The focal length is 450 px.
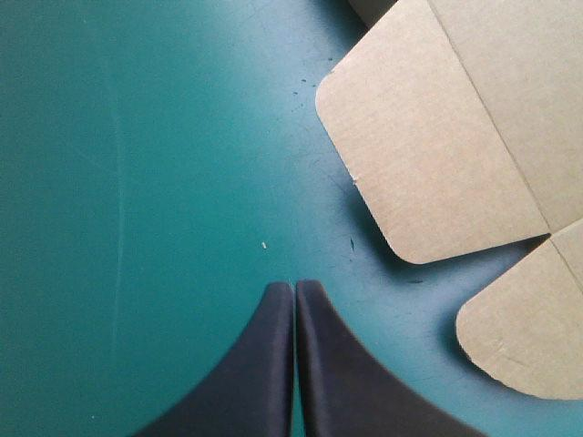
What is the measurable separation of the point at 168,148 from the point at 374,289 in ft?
0.669

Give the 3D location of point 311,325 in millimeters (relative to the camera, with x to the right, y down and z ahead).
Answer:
(5, 26, 92)

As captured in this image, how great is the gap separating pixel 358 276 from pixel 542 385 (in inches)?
5.09

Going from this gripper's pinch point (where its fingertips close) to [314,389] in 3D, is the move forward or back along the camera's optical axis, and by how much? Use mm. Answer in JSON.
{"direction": "back", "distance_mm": 48}

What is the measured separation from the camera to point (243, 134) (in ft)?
1.222

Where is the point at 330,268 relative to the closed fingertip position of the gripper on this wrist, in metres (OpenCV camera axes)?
(0.029, 0.021, 0.206)

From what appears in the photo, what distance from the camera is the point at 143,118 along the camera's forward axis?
1.298 ft

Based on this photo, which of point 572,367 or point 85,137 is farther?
point 85,137

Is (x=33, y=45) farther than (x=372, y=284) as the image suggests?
Yes

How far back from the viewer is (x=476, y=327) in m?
0.296

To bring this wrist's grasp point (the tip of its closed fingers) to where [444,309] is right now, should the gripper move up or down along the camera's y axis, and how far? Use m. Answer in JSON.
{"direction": "down", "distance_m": 0.045}

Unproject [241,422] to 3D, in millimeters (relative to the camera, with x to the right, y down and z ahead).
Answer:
(-6, 30, 61)

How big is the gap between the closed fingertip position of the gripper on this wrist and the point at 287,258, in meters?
0.215

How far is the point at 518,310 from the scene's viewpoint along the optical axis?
0.960ft

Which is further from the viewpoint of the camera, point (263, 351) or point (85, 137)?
point (85, 137)

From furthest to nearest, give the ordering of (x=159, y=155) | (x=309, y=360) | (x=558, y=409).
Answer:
(x=159, y=155) > (x=558, y=409) > (x=309, y=360)

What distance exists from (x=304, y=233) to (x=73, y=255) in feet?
0.621

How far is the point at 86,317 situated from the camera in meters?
0.349

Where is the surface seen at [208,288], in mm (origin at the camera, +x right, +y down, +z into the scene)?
(-60, 69, 338)

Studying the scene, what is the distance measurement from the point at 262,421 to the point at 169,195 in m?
0.322

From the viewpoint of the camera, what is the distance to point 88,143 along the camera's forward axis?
1.306 feet

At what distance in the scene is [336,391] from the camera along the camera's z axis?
69 mm

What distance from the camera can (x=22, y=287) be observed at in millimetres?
367

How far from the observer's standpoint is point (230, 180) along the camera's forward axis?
1.187 ft

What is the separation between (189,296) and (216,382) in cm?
27.6

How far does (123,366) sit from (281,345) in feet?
0.953

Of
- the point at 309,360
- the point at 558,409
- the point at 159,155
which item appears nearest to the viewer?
the point at 309,360
